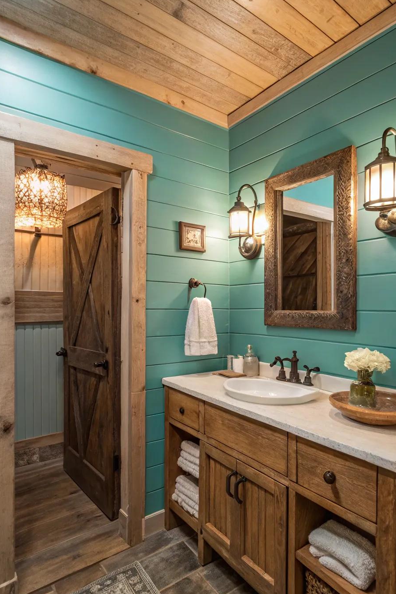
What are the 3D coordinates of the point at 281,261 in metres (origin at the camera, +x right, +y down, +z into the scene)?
(0.50, -0.21, 2.02)

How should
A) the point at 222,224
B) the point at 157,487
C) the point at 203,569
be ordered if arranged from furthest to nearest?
the point at 222,224 > the point at 157,487 > the point at 203,569

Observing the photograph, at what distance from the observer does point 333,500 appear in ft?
3.66

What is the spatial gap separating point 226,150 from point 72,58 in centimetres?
109

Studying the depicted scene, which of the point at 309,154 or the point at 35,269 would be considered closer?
the point at 309,154

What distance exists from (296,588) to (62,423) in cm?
246

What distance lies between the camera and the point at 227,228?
2.43 metres

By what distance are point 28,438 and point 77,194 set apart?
7.55ft

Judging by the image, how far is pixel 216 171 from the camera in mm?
2379

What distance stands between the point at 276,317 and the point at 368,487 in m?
1.10

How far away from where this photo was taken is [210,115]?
234 cm

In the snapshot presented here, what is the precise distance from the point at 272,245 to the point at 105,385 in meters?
1.37

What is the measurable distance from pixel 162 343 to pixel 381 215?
1350 mm

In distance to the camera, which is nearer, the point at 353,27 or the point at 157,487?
the point at 353,27

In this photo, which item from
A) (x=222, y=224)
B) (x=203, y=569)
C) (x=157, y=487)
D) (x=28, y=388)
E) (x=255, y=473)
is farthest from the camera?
(x=28, y=388)

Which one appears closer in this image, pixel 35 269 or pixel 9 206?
pixel 9 206

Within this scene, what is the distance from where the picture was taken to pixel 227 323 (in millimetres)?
2408

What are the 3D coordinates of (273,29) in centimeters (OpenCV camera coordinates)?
(37, -128, 167)

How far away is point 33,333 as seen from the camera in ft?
9.80

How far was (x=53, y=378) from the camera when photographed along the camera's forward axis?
305 cm

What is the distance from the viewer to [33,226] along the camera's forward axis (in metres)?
3.05

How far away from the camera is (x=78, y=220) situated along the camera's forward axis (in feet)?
8.35

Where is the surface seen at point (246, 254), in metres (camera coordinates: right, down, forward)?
(0.32, -0.28, 2.24)
